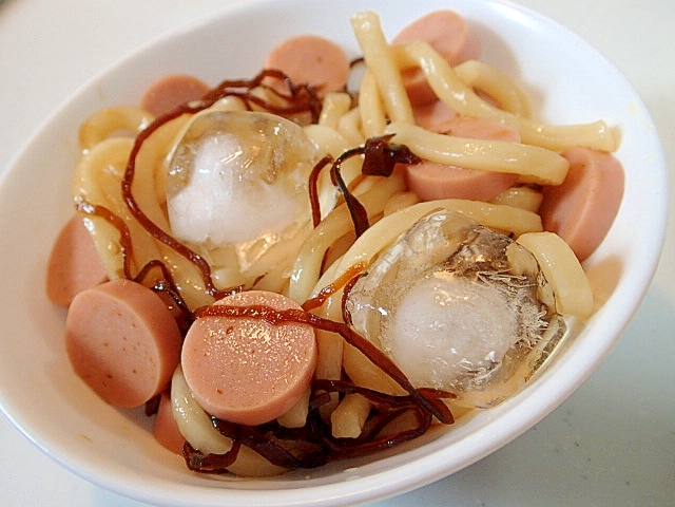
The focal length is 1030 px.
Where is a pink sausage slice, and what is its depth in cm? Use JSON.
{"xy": [249, 361], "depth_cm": 17.0}
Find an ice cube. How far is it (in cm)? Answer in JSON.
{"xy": [454, 303], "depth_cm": 16.5}
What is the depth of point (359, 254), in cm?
18.1
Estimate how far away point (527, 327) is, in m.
0.17
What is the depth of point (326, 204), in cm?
19.6
